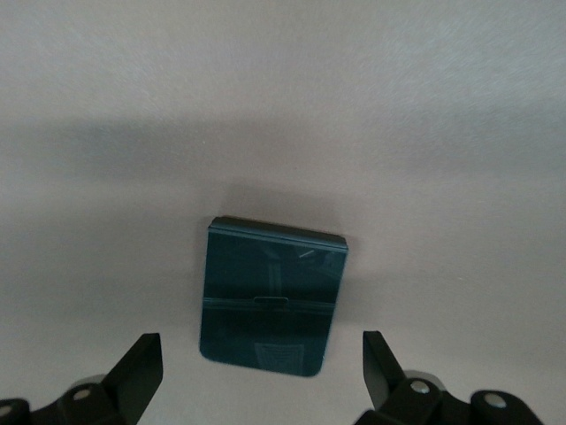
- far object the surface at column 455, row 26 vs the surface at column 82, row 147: The surface at column 82, row 147
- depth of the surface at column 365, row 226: 18.1 centimetres
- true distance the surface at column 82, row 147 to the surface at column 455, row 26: 19.1 centimetres
